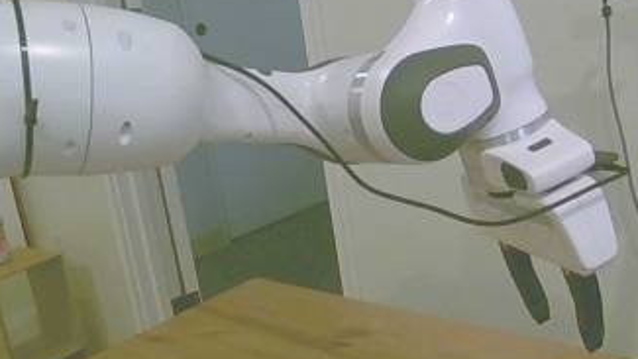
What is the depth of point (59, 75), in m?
0.437
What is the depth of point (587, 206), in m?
0.618
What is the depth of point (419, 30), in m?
0.609
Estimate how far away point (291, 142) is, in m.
0.668
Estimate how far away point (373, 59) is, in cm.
61.6
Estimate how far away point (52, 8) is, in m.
0.454
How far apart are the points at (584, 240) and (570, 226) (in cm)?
1.7
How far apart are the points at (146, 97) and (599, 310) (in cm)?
43.9
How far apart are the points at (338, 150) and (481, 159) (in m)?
0.123
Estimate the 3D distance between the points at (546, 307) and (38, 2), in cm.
54.5
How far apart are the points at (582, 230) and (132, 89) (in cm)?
35.9
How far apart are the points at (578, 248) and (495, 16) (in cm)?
19.8
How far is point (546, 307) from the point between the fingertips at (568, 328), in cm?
4.1
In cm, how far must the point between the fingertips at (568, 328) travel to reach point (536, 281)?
5.6
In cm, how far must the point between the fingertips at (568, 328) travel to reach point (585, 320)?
6.2
